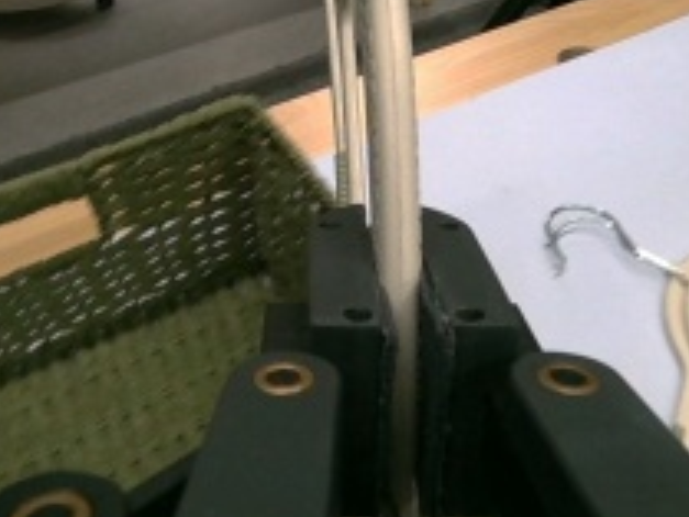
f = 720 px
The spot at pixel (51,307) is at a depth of 36.4 cm.
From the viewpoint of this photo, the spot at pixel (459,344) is 8.0 cm away.
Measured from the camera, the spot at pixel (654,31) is 64.0 cm away.
